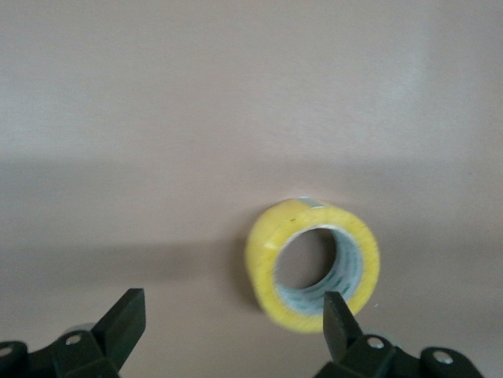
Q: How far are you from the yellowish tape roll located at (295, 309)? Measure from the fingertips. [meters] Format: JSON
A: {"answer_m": 0.105}
